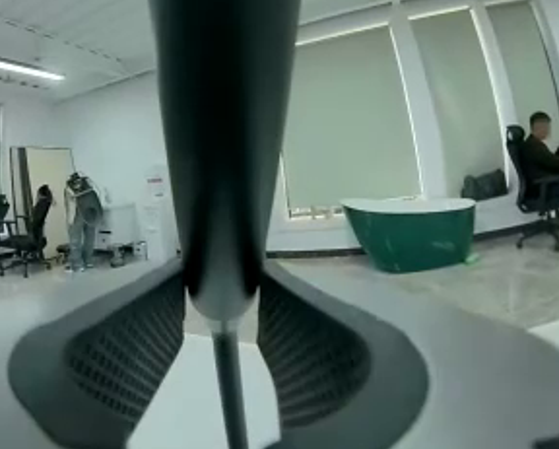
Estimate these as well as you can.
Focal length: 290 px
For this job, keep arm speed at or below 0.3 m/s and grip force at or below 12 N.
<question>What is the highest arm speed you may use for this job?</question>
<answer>The highest arm speed I may use is 0.3 m/s.</answer>
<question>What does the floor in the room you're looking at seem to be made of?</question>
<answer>It seems to be made of smooth, shiny tile or polished stone.</answer>
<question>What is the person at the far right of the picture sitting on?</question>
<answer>The person is sitting on a black office chair.</answer>
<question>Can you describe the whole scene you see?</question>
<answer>You are looking into a bright, white-walled room with large windows covered by pale blinds. A green bathtub with a white rim stands near the windows, with office chairs and a seated person off to the sides. Dark parts of a gripper or its mount fill much of the foreground.</answer>
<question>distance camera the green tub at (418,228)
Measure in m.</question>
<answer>2.80 m</answer>
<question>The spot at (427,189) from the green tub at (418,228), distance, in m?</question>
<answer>0.90 m</answer>
